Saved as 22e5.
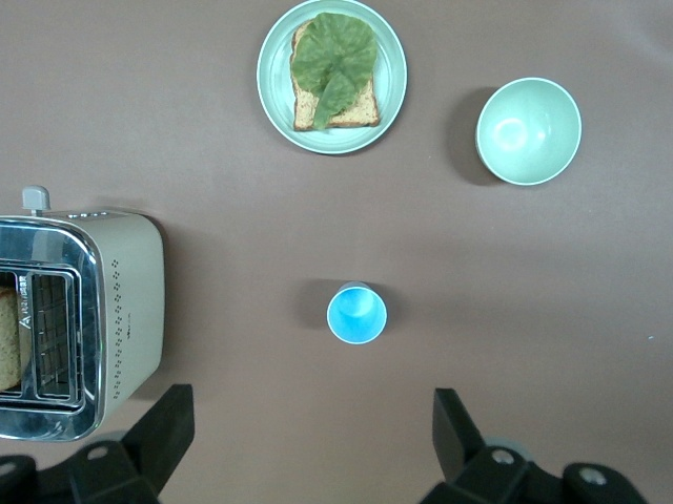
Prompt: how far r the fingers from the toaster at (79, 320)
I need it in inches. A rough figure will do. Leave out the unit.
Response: 15

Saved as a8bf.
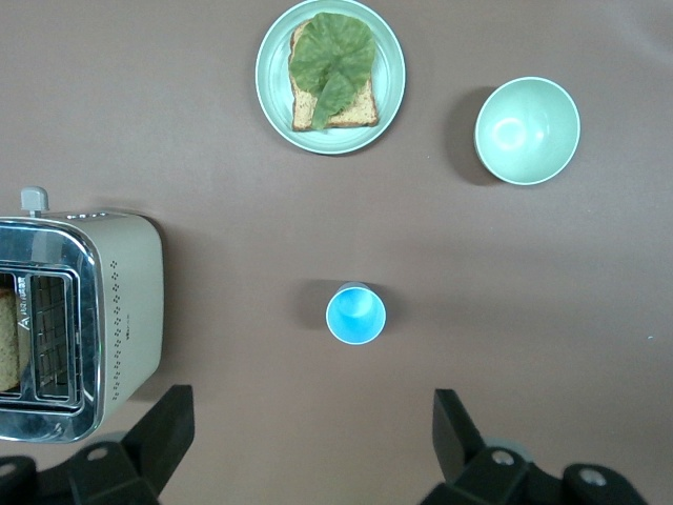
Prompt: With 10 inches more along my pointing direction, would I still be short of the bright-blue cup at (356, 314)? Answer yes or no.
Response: yes

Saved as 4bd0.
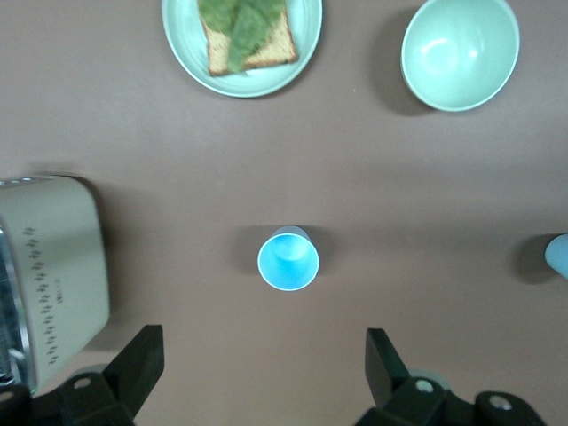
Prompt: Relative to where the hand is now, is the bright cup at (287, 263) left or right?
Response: right

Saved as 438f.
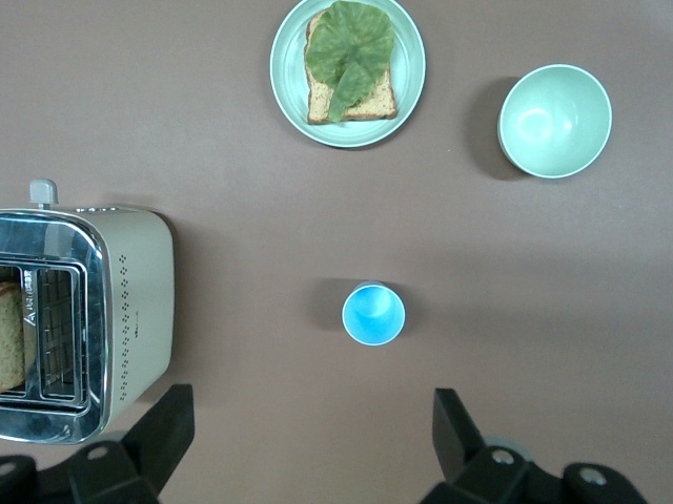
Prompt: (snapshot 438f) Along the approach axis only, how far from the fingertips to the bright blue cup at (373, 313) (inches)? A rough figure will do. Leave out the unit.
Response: 16

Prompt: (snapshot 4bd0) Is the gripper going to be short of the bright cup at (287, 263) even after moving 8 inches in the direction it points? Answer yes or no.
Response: yes

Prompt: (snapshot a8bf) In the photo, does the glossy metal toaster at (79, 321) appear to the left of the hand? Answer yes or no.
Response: yes

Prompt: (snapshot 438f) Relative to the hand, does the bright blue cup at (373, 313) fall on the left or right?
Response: right

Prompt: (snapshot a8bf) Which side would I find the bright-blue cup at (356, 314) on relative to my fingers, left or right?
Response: right

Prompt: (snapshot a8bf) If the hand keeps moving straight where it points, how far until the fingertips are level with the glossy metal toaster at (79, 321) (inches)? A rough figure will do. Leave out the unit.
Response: 10

